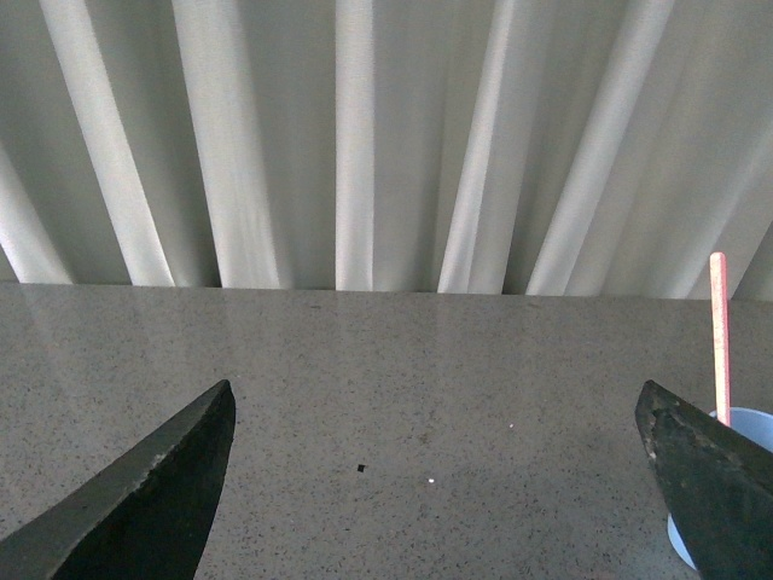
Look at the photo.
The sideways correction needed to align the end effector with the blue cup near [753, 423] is 240 mm right.
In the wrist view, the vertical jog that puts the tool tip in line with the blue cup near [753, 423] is 166 mm down.
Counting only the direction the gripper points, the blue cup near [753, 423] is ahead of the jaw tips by 159 mm.
